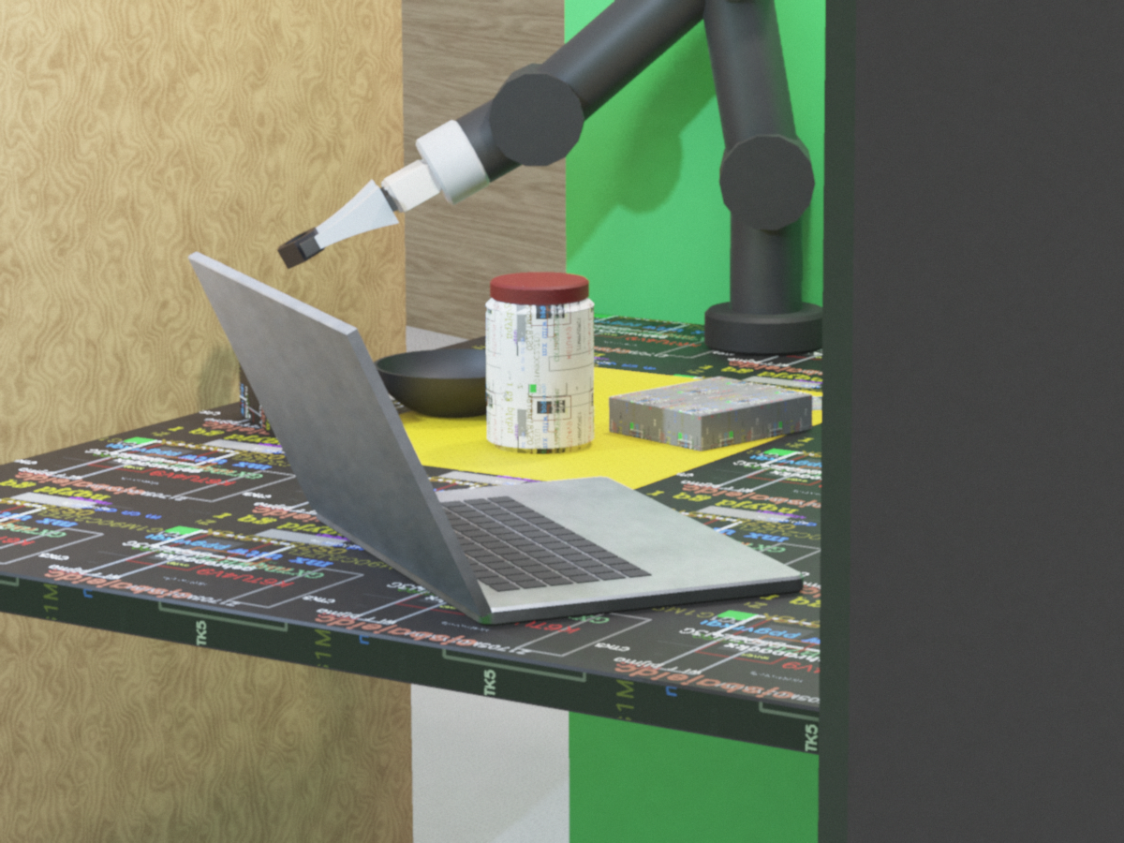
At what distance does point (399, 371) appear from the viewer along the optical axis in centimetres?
307.3

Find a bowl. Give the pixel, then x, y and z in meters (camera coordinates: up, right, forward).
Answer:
(437, 381), at (0.033, -0.102, 2.969)

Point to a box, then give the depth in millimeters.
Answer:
(710, 413), 2876 millimeters

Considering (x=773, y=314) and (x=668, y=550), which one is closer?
(x=668, y=550)

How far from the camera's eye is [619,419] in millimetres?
2941

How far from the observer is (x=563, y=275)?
2.90m

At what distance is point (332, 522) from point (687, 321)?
91.2 centimetres

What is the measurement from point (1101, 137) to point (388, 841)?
160.5cm

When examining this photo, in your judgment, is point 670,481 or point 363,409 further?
point 670,481

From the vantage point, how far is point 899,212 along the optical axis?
2119mm

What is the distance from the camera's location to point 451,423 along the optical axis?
299.0cm

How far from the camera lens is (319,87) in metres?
3.50

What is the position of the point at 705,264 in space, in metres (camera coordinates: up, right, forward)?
(0.149, 0.136, 3.439)

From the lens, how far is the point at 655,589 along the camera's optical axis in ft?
7.84

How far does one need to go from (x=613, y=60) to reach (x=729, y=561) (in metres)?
0.93

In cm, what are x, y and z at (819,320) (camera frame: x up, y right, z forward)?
(9.2, 23.4, 330.0)

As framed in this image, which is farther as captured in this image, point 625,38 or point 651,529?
point 625,38

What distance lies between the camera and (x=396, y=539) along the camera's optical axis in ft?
8.03

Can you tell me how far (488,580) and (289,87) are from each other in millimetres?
1147
